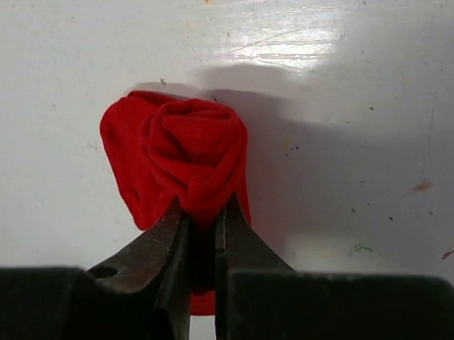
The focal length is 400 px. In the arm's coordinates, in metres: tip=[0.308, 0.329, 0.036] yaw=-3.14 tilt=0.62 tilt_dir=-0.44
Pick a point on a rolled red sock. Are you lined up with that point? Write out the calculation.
Rolled red sock: pixel (184, 151)
Going straight down, the gripper lands at: (242, 163)
Offset right in the image ~ -0.007 m
Offset up in the image ~ 0.022 m
Image right, in the arm's axes = (cos(yaw), sin(yaw)) = (cos(-3.14), sin(-3.14)) = (-1.000, -0.002)
Image up, in the arm's axes = (-sin(yaw), cos(yaw)) = (0.002, -1.000)
Move = offset right * image right + offset up * image up = -0.007 * (-1.000, -0.002) + 0.022 * (0.002, -1.000) = (0.007, -0.022) m
Goal = tip + move = (0.308, 0.329) + (0.007, -0.022) = (0.315, 0.307) m
Length of the move = sqrt(0.007**2 + (-0.022)**2) = 0.023 m
Lined up (within 0.02 m)? 0.023 >= 0.02, so no
